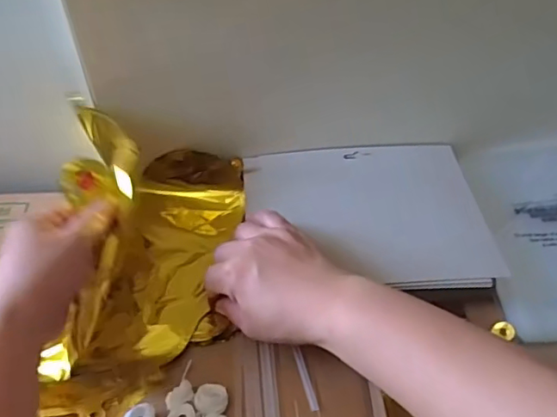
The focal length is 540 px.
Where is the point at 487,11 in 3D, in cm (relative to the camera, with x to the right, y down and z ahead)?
(22.9, -21.6, 59.3)

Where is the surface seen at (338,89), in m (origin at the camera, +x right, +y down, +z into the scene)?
(0.078, -0.155, 0.704)

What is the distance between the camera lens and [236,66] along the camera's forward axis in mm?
711

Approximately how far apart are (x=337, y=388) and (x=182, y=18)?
50.2cm

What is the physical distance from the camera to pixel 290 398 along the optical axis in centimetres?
38.9

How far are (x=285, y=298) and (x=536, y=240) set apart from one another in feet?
0.87

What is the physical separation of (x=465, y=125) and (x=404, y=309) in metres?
0.39

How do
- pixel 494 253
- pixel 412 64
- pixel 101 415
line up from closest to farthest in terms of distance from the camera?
pixel 101 415, pixel 494 253, pixel 412 64

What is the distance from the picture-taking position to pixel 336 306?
0.33 metres

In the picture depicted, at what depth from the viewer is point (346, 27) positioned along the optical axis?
67.5 centimetres

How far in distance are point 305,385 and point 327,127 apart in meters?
0.41

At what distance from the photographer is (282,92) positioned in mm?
721

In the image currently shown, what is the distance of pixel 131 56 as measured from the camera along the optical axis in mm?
656

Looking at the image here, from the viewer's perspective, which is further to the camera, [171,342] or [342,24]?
[342,24]

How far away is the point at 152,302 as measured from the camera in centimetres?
45.9

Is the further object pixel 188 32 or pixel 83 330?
pixel 188 32

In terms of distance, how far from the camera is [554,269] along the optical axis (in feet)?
1.50

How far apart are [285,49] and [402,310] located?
469 mm

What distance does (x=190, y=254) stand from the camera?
0.47 meters

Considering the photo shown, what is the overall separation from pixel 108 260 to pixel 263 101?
1.254 ft

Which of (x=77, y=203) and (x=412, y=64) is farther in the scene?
(x=412, y=64)

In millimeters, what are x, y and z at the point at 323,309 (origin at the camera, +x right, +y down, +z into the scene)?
(28, 64, 336)

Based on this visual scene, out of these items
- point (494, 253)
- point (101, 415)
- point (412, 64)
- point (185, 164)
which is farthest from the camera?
point (412, 64)
